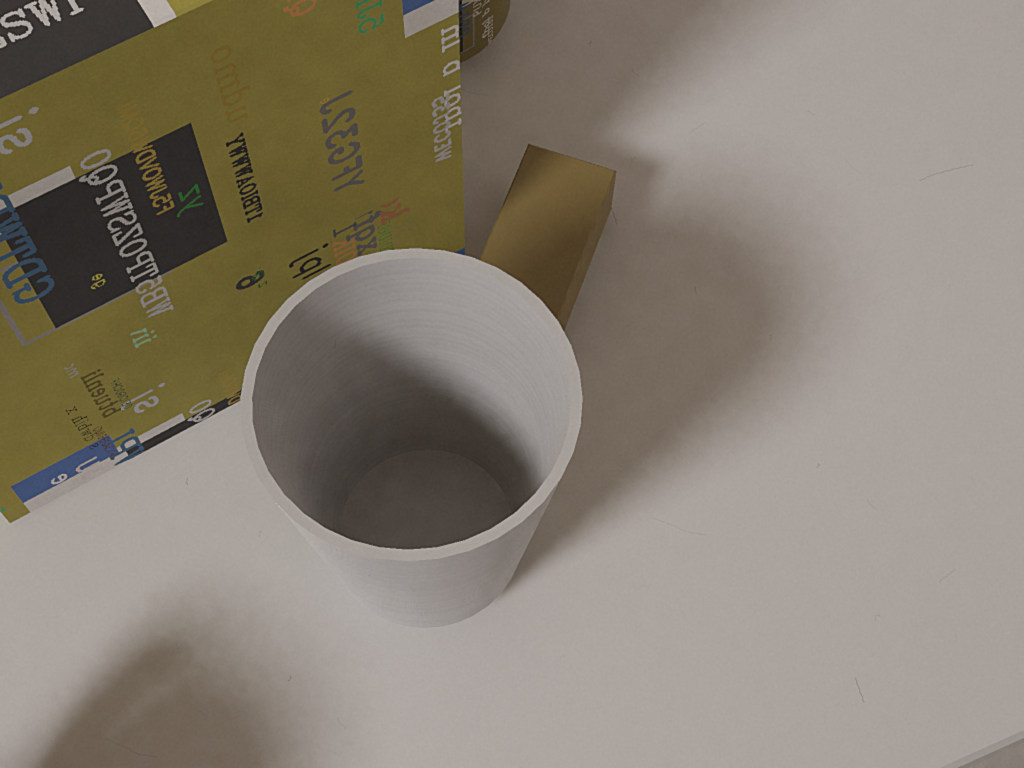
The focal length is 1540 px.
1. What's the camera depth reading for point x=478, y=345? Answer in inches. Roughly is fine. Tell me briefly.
18 in from the camera.
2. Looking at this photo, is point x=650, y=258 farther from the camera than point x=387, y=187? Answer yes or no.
Yes
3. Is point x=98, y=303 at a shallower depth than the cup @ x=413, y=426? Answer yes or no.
Yes
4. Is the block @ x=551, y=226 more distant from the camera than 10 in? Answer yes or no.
Yes
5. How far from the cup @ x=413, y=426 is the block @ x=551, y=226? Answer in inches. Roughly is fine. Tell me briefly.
3 in or so.
